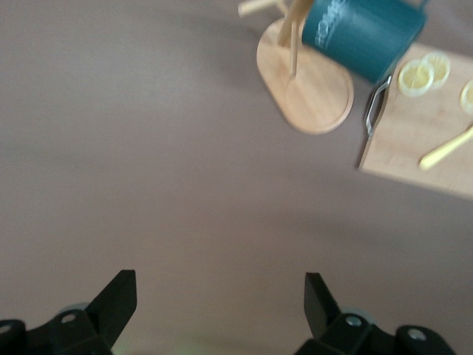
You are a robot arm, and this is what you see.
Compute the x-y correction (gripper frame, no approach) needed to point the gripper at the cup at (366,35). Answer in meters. It's 0.131 meters right and 0.190 meters up.
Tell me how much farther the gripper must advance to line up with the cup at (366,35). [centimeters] 12.2 centimeters in the pointing direction.
